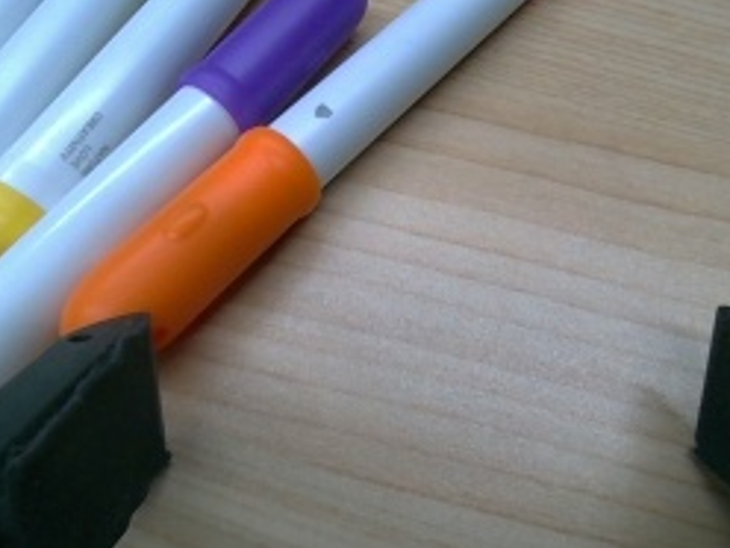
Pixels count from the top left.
Is the purple-capped marker located at (x=278, y=36) in excess of 6.1cm from the lens?
yes
How distant is the spot at pixel (x=678, y=484) from the orange-capped marker located at (x=195, y=237), in cm? Answer in a sentence.
It's about 8.3cm.
How far is the spot at pixel (x=322, y=148) located from the purple-capped marker located at (x=278, y=36), in cm? Tell me briefly.
Estimated: 2.7cm.
Depth reading at the orange-capped marker located at (x=195, y=237), in cm? Answer in a sentence.
The camera is 10.2cm from the orange-capped marker located at (x=195, y=237).
Please estimate how far the spot at pixel (x=619, y=363) lies from the spot at pixel (x=210, y=184). Report lengths in cm. Answer in a sentence.
It's about 7.4cm.
What is the distance between the camera and the spot at pixel (x=136, y=95), in cm? Answer in a sentence.
The camera is 11.8cm from the spot at pixel (x=136, y=95).
